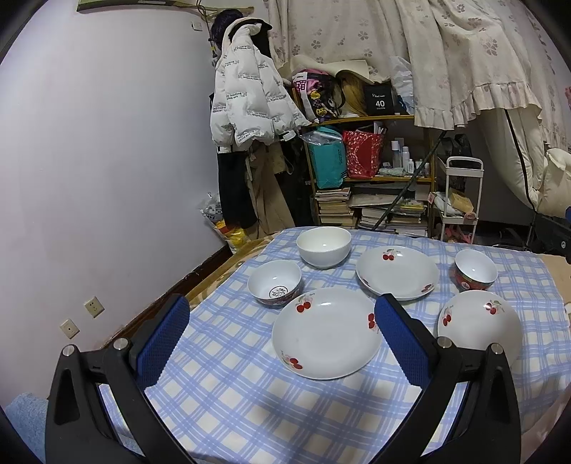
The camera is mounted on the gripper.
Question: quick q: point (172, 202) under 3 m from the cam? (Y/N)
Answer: Y

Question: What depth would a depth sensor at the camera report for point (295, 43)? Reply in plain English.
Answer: From where the picture was taken, point (295, 43) is about 1.027 m away.

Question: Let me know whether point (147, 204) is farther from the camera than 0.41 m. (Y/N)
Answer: Y

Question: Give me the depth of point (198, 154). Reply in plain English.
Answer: Point (198, 154) sits 1.234 m from the camera.

